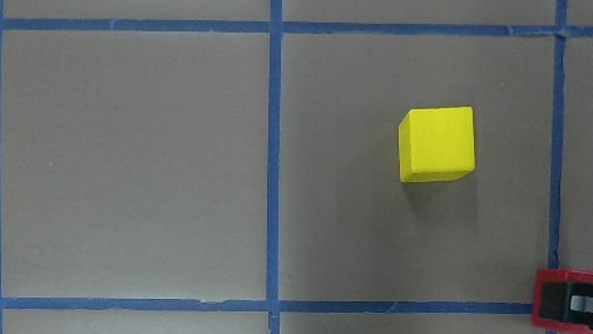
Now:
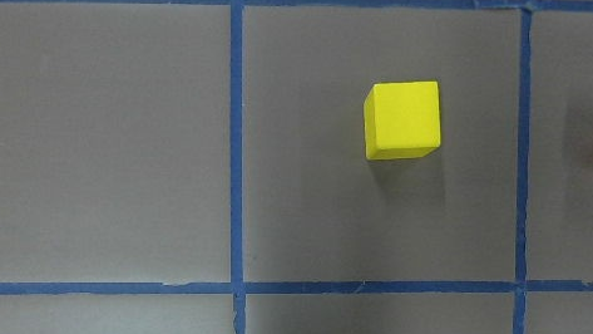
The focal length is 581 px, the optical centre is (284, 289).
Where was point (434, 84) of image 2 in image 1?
[469, 110]
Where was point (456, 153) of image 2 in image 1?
[490, 177]
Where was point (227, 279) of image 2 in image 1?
[262, 297]
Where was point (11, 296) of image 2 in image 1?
[55, 311]
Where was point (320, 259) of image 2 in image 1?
[353, 279]
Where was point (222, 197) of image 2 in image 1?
[259, 218]
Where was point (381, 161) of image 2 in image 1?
[415, 184]
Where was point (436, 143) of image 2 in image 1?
[470, 167]
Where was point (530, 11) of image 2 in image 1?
[564, 38]
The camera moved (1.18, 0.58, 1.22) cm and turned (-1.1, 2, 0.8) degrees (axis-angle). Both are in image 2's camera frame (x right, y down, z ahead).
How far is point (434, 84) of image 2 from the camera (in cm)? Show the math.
Same point in image 1: (469, 110)
Lens distortion: small
Without the rotation = (469, 110) rotated by (1.1, -2, -0.8) degrees = (445, 97)
Disparity in y = 97 − 84 = 13 px
Pixels from centre = 97 − 289 = -192 px
Depth = (focal length × move down − pixels from centre × move ahead) ÷ disparity = (581 × 0.58 − (-192) × 1.22) ÷ 13 = (336.98 − (-234.24)) ÷ 13 = 571.22 ÷ 13 = 43.9 cm
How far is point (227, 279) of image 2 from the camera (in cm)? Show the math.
Same point in image 1: (262, 297)
Lens distortion: small
Without the rotation = (262, 297) rotated by (1.1, -2, -0.8) degrees = (242, 286)
Disparity in x = 242 − 227 = 15 px
Pixels from centre = 242 − 284 = -42 px
Depth = (focal length × move right − pixels from centre × move ahead) ÷ disparity = (581 × 1.18 − (-42) × 1.22) ÷ 15 = (685.58 − (-51.24)) ÷ 15 = 736.82 ÷ 15 = 49.1 cm
